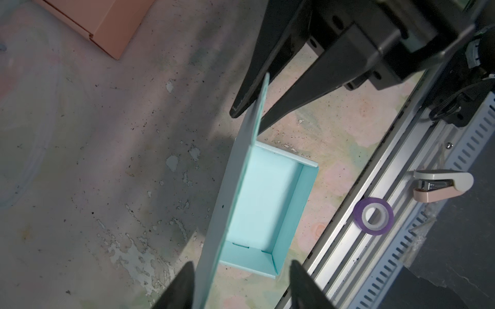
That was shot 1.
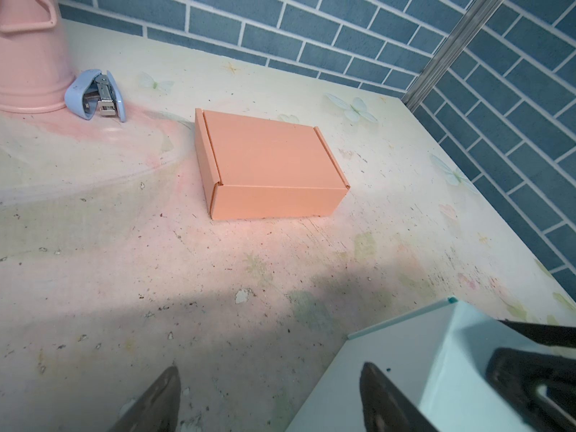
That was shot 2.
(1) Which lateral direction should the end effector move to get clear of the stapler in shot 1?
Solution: Left
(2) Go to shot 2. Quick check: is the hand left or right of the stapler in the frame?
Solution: Right
